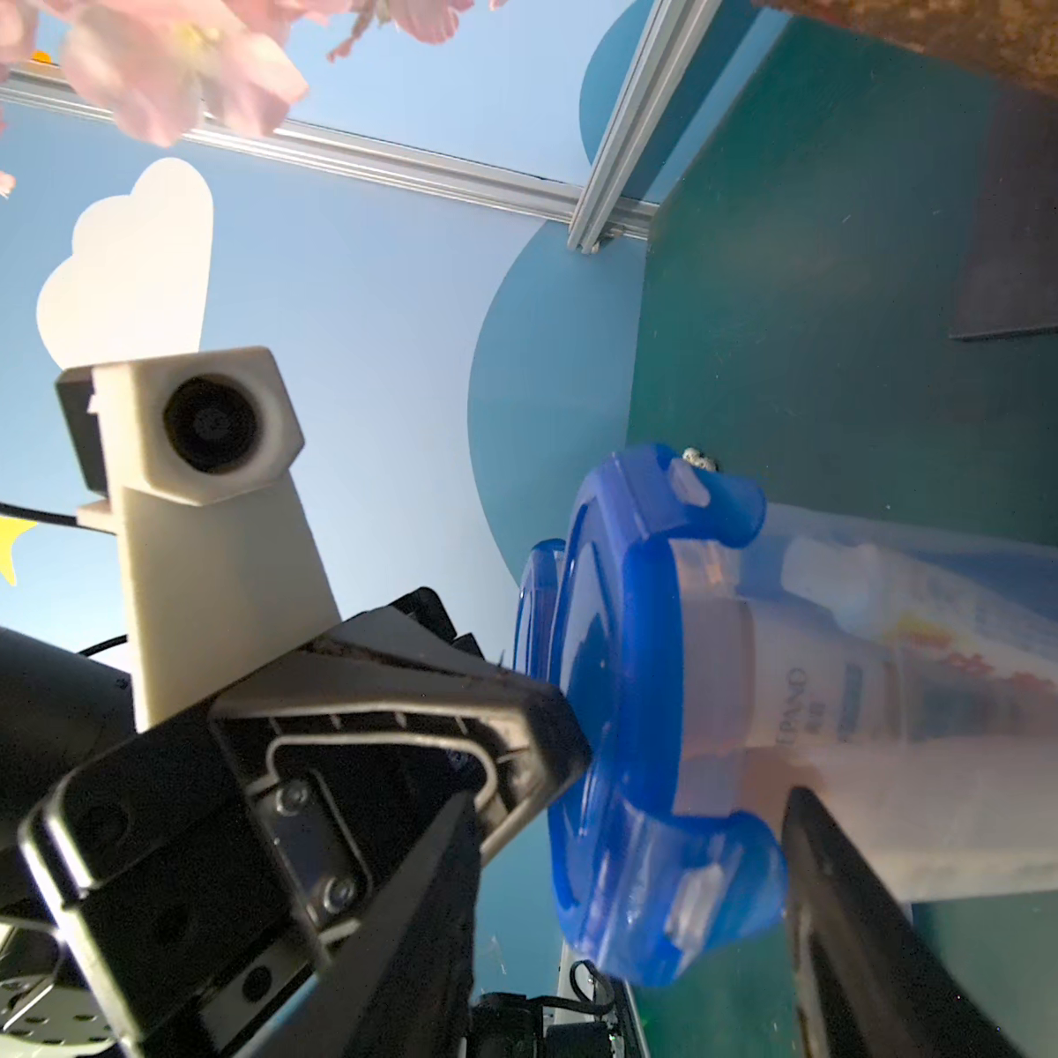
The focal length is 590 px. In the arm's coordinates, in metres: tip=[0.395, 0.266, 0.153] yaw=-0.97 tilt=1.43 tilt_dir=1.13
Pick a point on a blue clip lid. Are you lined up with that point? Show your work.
Blue clip lid: at (621, 696)
Where the gripper would land if lowered vertically: (935, 846)
Gap right in the picture ≈ 0.011 m (measured parallel to the ground, though from here the point appears left of the landing spot)
Gap up in the picture ≈ 0.018 m
Picture right, in the arm's axes = (cos(yaw), sin(yaw)) = (cos(-0.97), sin(-0.97)) = (0.565, -0.825)
Picture up, in the arm's axes = (-sin(yaw), cos(yaw)) = (0.825, 0.565)
Move = gap right · picture right + gap up · picture up = 0.011 · (0.565, -0.825) + 0.018 · (0.825, 0.565) = (0.021, 0.001) m
Target = tip + move = (0.395, 0.266) + (0.021, 0.001) = (0.416, 0.267) m
Length of the move = √(0.021² + 0.001²) = 0.021 m
Lined up (within 0.02 m)? 0.021 ≥ 0.02, so no
